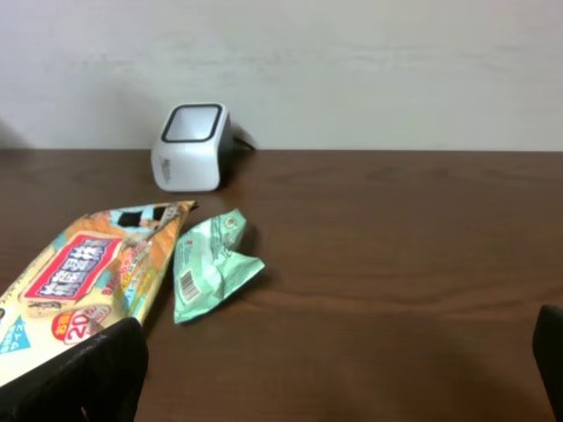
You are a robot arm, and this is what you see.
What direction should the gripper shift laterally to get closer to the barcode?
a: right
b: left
b
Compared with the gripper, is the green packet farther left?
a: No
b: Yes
b
